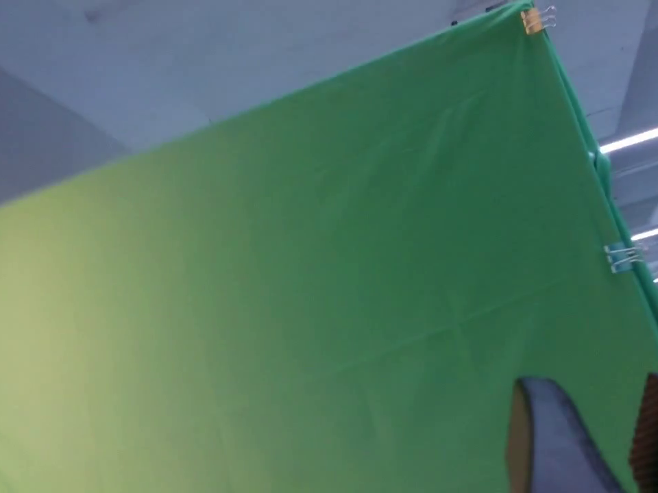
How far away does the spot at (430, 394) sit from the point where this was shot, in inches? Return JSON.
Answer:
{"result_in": 29.2}
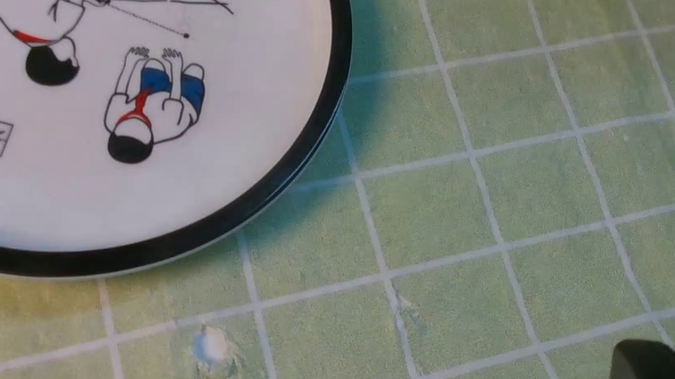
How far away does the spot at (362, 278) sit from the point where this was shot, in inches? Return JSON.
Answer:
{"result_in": 11.1}
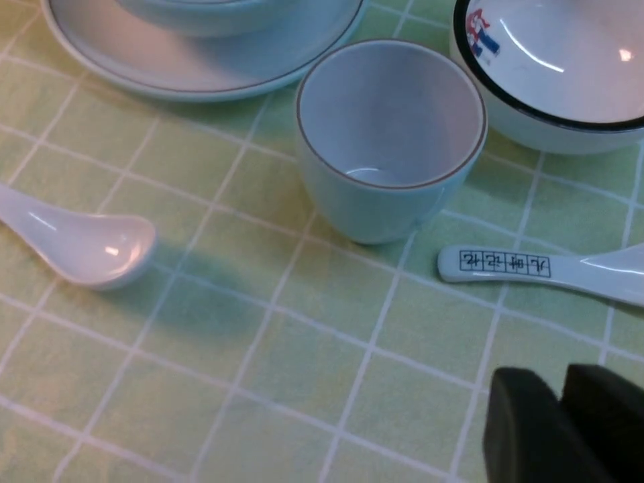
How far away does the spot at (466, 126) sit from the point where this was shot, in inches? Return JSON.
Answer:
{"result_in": 9.4}
